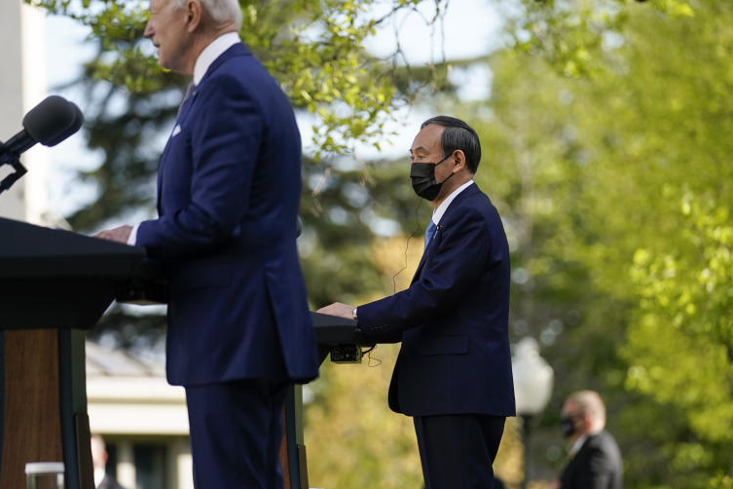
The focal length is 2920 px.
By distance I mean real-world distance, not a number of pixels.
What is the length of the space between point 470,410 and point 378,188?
185ft

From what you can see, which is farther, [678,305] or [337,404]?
[337,404]

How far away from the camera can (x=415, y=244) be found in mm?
66458

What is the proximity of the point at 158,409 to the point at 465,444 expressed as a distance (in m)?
24.5

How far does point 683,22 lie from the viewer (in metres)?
42.1

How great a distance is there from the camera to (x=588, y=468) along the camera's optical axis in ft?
74.7

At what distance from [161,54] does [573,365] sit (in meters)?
66.1

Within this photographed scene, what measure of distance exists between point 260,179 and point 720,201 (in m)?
27.9

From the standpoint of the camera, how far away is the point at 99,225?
6096cm

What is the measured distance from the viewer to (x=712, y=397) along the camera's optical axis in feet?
155

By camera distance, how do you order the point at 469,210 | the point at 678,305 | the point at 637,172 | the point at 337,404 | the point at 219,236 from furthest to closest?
the point at 337,404 > the point at 637,172 > the point at 678,305 > the point at 469,210 > the point at 219,236

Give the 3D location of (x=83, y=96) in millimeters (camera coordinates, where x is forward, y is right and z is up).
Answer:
(60626, -5881, 3062)

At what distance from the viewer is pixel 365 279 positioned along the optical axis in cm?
6400

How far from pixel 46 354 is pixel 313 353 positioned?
0.91 meters

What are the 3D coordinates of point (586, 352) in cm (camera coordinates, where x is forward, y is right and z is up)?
(7420, 558, -273)

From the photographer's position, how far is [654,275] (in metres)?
24.3

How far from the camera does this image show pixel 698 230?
25.4 m

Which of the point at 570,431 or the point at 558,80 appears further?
the point at 558,80

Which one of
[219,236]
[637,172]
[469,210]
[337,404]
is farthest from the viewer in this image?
[337,404]

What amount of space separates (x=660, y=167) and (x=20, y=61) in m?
16.4

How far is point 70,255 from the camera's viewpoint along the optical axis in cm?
804

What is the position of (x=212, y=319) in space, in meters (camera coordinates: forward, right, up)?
(8.18, -0.43, -0.21)

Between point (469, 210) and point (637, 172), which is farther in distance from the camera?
point (637, 172)
